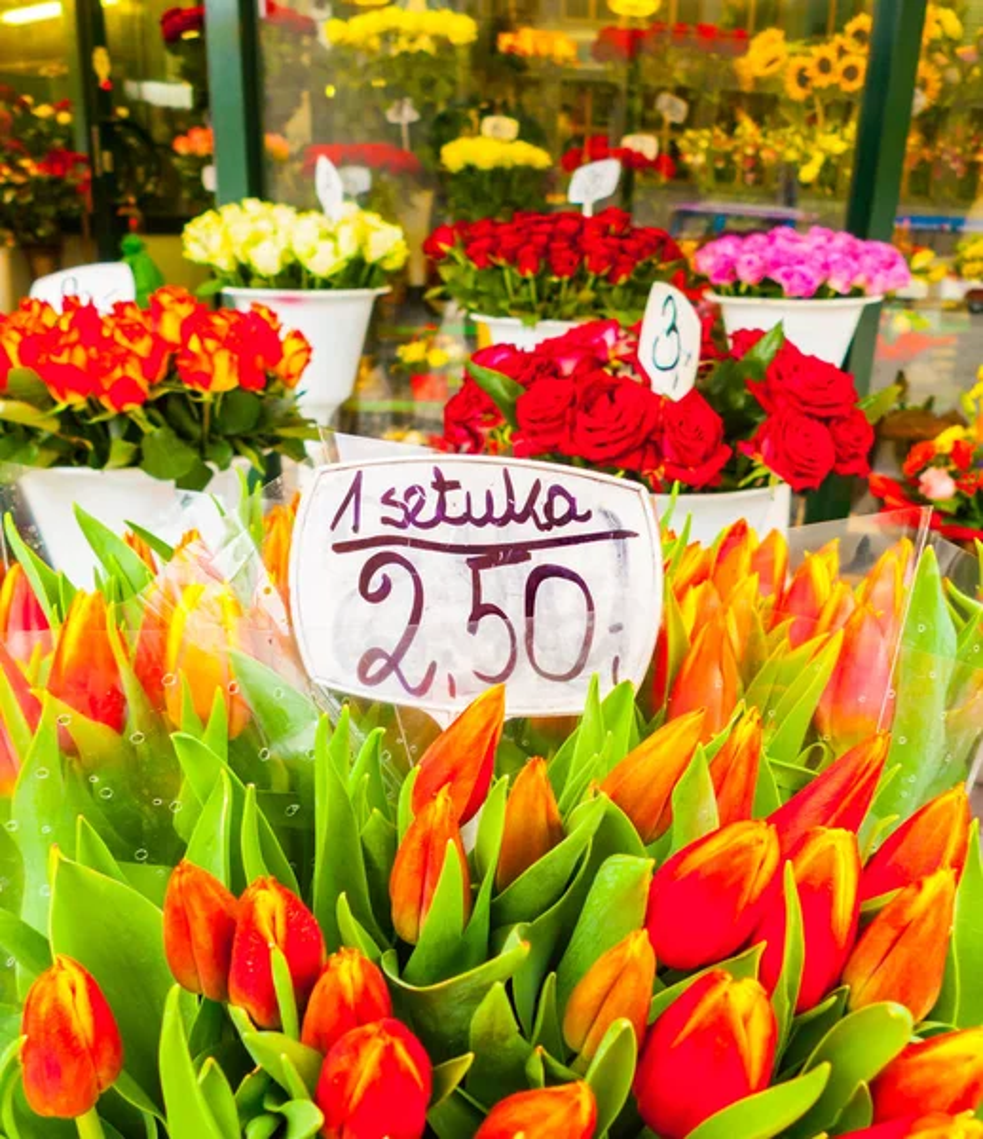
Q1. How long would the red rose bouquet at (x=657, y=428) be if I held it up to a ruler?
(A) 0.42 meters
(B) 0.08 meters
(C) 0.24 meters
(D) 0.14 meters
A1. (A)

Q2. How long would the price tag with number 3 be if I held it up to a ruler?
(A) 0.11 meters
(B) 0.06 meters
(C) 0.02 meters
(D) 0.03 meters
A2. (A)

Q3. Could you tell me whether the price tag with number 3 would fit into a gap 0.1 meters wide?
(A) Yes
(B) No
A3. (A)

